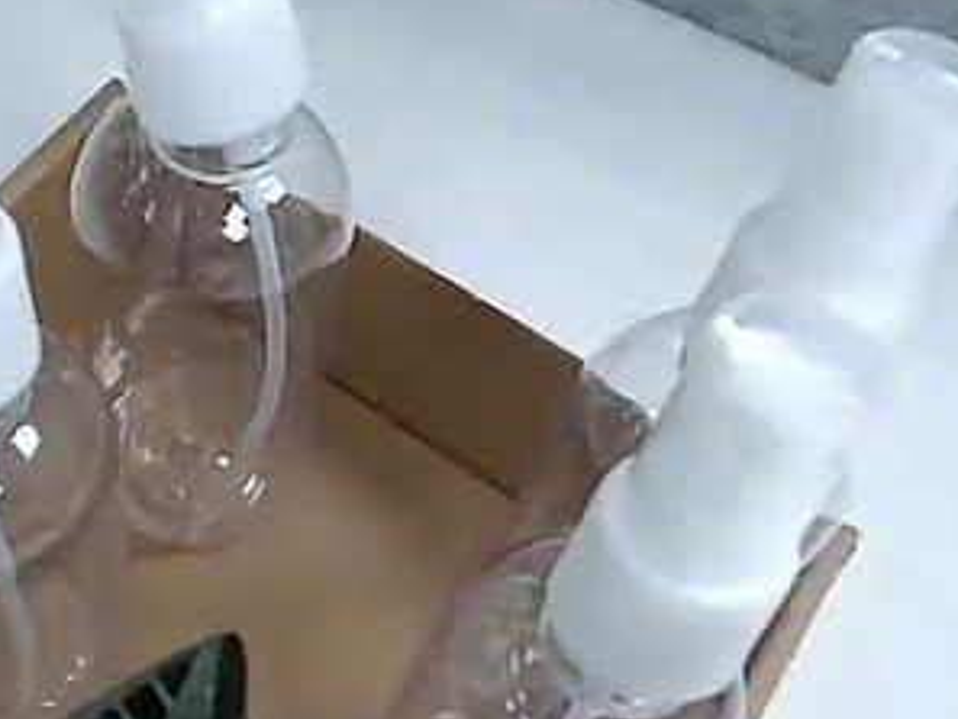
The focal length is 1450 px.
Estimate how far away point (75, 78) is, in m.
0.34
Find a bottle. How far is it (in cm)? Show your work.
Pixel: (214, 230)
Opposite edges: (78, 159), (325, 127)
Size in pixels = sqrt((325 - 78)^2 + (159 - 127)^2) = 249 px
True size ≈ 3.5 cm
Depth = focal length * true size / size in pixels = 1450 * 3.5 / 249 = 20.4 cm
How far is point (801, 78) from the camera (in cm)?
35.7
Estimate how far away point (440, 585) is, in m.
0.28
